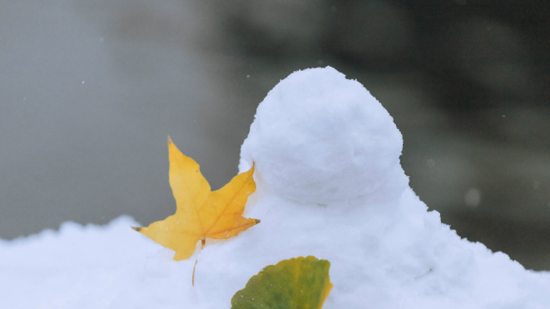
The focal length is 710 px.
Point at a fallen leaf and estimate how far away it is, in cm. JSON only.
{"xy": [282, 300], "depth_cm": 39.8}
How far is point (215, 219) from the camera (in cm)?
44.4
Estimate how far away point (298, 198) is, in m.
0.443
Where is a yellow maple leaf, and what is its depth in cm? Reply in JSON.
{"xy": [200, 206], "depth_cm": 44.7}
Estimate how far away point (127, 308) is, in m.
0.429
